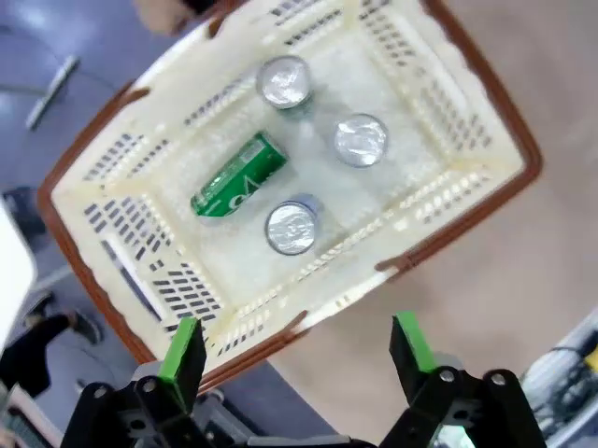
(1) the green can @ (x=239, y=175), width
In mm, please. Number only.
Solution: 48
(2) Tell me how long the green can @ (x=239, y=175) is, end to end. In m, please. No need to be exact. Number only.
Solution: 0.12
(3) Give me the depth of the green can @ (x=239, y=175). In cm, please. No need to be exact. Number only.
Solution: 39
